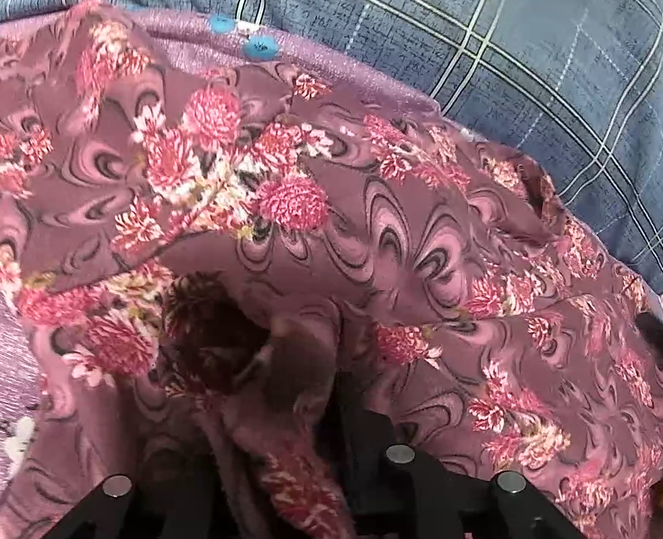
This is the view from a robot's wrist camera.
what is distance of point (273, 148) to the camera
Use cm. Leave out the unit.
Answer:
13.4
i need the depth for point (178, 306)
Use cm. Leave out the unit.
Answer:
10.3
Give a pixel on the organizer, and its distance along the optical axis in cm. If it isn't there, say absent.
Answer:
absent
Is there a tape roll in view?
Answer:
Nope.
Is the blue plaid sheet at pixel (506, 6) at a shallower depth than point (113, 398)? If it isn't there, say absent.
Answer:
Nope.
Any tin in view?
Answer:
Nope.
